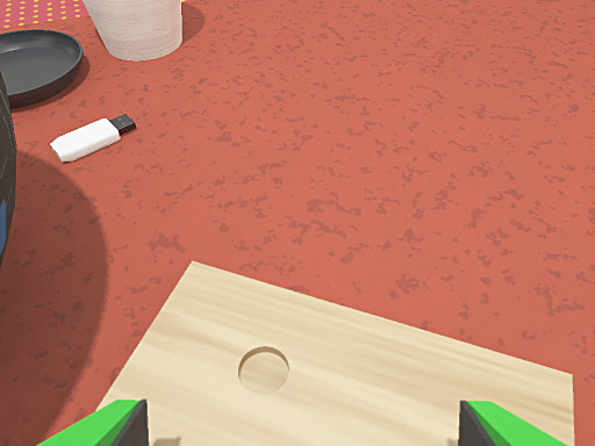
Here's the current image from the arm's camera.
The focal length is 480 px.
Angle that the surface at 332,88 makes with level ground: 0°
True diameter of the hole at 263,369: 1.8 cm
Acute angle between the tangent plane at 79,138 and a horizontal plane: 2°
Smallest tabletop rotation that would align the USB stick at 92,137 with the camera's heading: 49°
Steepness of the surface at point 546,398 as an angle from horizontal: 0°
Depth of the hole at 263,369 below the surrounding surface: 0.5 cm
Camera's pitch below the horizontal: 47°
